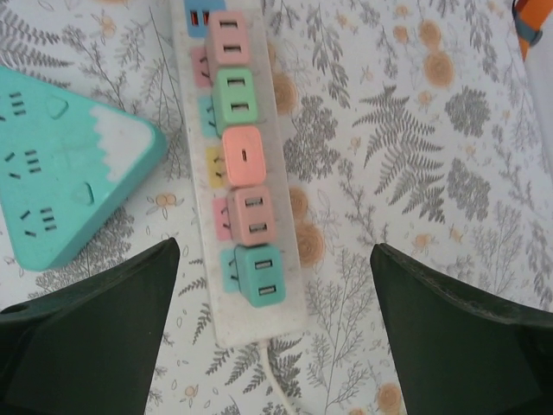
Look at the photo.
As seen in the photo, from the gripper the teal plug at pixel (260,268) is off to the left.
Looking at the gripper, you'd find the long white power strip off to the left in this shot.
